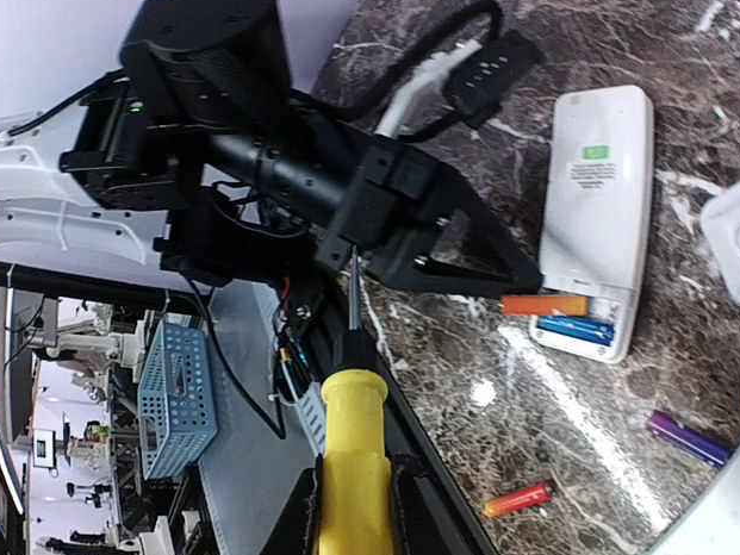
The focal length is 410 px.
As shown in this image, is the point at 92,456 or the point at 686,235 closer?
the point at 686,235

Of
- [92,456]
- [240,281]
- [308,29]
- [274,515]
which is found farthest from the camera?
[92,456]

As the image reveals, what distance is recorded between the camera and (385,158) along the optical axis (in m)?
0.159

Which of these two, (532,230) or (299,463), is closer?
(532,230)

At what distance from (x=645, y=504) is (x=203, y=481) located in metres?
0.668

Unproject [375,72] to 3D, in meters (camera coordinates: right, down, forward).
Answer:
(0.007, -0.209, 0.381)

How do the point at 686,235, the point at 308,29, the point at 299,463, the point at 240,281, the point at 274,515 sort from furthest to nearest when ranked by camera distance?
1. the point at 240,281
2. the point at 308,29
3. the point at 274,515
4. the point at 299,463
5. the point at 686,235

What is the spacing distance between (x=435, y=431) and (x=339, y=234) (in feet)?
0.514

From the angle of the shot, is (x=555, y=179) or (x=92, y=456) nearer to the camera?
(x=555, y=179)

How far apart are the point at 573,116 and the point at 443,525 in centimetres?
25.9

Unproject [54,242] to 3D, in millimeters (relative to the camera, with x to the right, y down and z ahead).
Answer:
(-293, -33, 300)

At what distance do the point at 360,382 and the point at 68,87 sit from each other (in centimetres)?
54.2

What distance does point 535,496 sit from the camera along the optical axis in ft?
0.593

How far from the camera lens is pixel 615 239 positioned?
166 mm

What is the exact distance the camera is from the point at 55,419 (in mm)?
2488

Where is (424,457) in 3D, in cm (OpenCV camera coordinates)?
(3.8, 12.2, 25.7)

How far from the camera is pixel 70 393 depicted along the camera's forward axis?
8.862 feet

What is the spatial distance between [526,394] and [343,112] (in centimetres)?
17.6

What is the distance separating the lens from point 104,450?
236.5 cm

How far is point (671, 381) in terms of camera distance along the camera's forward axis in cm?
14.8

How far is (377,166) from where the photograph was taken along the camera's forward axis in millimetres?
161

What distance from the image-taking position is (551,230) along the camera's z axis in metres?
0.196

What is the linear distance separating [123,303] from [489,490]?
2.044ft
